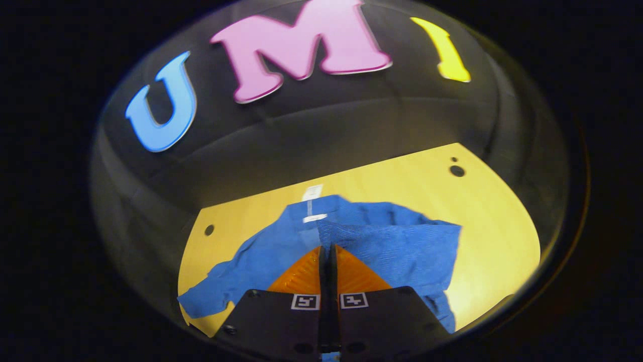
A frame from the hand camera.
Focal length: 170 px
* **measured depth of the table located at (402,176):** 42 cm
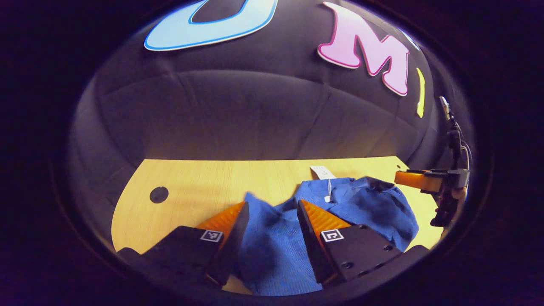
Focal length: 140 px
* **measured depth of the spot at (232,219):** 11 cm
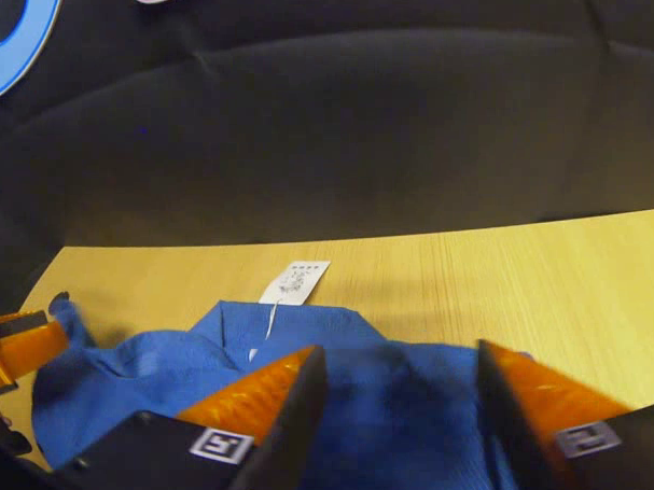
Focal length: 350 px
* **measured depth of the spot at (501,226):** 34 cm
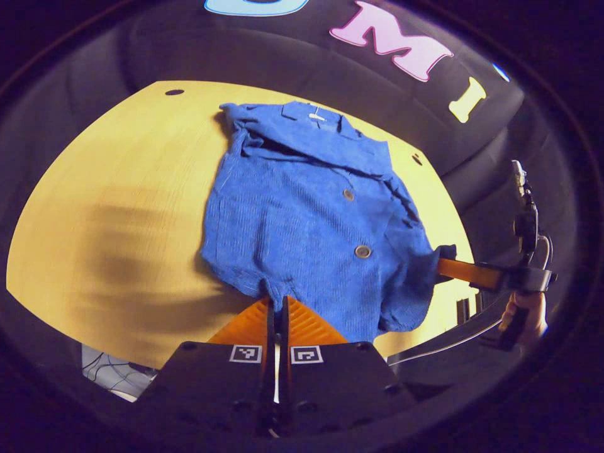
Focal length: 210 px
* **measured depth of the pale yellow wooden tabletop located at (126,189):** 19 cm
